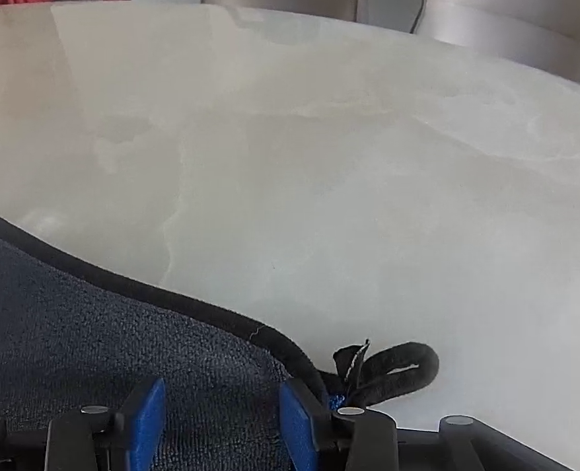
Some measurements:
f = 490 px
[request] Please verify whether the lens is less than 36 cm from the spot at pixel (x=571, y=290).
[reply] Yes
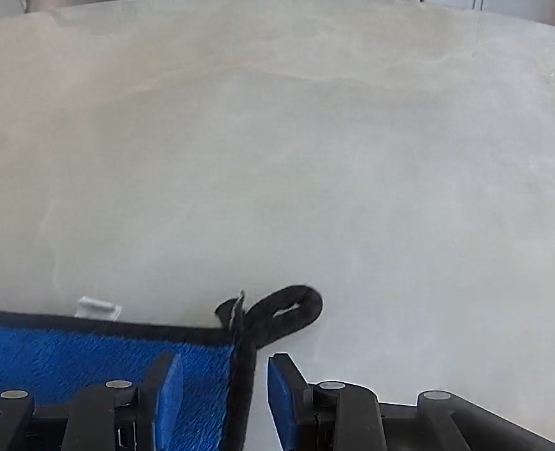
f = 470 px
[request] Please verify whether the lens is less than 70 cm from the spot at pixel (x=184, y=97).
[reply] Yes
